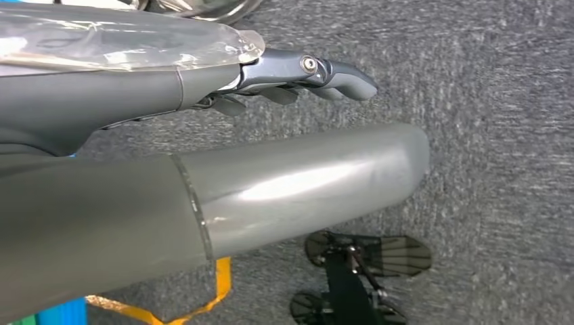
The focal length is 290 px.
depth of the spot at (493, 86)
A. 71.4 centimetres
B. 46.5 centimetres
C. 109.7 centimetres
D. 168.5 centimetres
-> B. 46.5 centimetres
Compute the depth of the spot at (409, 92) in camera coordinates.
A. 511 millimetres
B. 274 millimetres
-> A. 511 millimetres
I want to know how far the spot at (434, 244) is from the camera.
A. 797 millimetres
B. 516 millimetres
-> B. 516 millimetres
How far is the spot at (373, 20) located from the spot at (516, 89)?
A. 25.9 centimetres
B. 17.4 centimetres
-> A. 25.9 centimetres
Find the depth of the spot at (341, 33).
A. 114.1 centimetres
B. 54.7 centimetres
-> B. 54.7 centimetres
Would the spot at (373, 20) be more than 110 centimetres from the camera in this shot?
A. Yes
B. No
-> B. No
